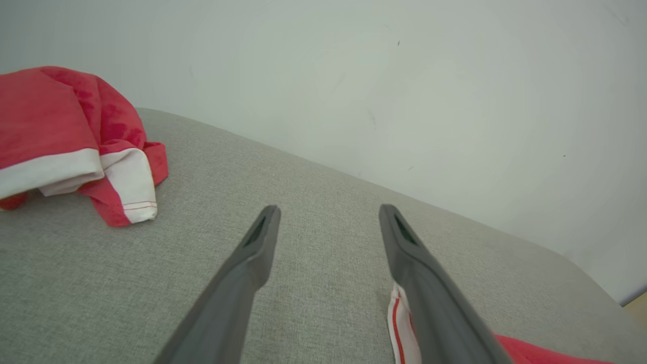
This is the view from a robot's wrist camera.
<question>What is the depth value of point 403,75 in centimetres? No need to be exact.</question>
<answer>55</answer>
<question>What is the depth value of point 93,259 in centimetres? No need to be exact.</question>
<answer>16</answer>
<question>What is the depth value of point 541,109 in centimetres? No need to be exact.</question>
<answer>59</answer>
<question>What is the depth value of point 65,30 in centimetres? No need to be exact.</question>
<answer>50</answer>
